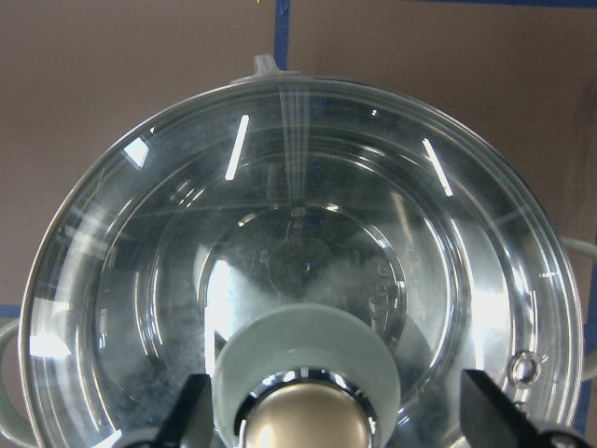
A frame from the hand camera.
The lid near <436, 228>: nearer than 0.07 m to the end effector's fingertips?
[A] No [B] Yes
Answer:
A
